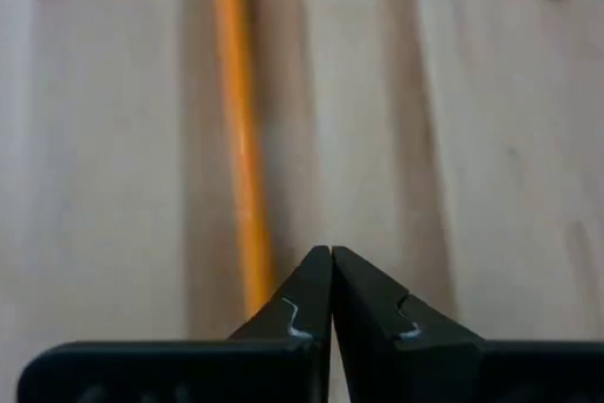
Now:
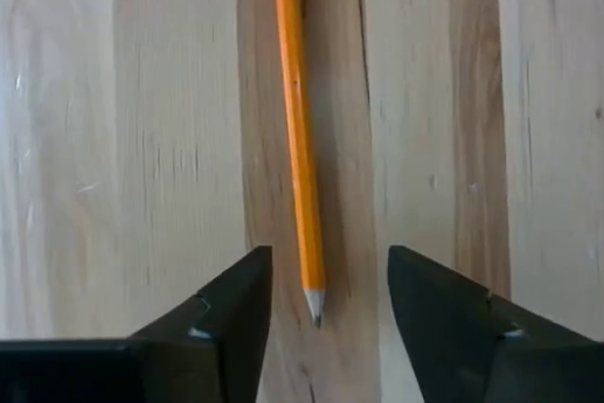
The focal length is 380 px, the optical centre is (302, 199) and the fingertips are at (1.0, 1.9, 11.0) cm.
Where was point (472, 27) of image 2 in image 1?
[402, 75]
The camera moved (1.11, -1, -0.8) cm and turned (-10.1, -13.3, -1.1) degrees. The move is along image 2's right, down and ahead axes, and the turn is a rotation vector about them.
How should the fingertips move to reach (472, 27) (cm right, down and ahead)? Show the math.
Match in image 1: (402, 75)
Lens distortion: small
With the camera's turn undone = (402, 75) rotated by (10.1, 13.3, 1.1) degrees = (522, -19)
Parallax in x = 522 - 472 = 50 px
Pixels from centre = 522 - 302 = 220 px
Depth = (focal length * move right - pixels from centre * move ahead) / parallax = (380 * 1.11 - 220 * (-0.8)) / 50 = (421.8 - (-176)) / 50 = 597.8 / 50 = 12.0 cm
Right of the camera = (x - centre x) * depth / focal length = (472 - 302) * 12.0 / 380 = 5.4 cm
Down from the camera = (y - centre y) * depth / focal length = (27 - 199) * 12.0 / 380 = -5.4 cm
Offset = (right, down, depth) - fingertips = (5.4, -5.4, 12.0) - (1.0, 1.9, 11.0) = (4.4, -7.3, 1.0) cm
Is that point where the fingertips would close? no
